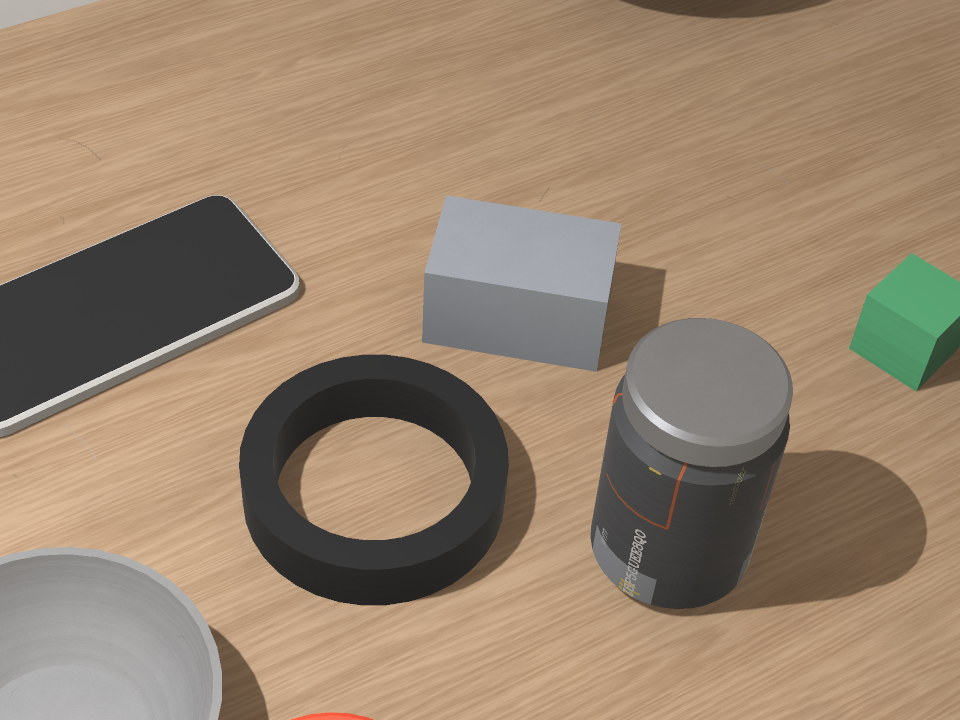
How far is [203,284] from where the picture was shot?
2.272 feet

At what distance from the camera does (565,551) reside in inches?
24.56

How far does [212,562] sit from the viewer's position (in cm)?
61.3

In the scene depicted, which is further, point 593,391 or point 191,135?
point 191,135

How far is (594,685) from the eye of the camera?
23.12 inches

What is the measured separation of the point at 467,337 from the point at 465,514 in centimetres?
10.2

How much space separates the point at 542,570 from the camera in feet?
2.03

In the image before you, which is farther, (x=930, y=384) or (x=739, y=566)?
(x=930, y=384)

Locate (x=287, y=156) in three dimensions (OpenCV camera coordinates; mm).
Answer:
(-89, -94, 758)

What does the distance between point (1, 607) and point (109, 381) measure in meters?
0.12

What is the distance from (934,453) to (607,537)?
15.5 cm

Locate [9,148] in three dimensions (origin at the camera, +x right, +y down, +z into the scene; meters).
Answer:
(-0.215, -0.097, 0.752)

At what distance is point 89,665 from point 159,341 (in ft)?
0.49

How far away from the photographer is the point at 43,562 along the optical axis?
56.9 cm

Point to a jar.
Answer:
(690, 461)

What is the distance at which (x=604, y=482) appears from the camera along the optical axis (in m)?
0.58

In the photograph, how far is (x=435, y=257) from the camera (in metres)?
0.66

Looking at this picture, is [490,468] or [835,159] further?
[835,159]
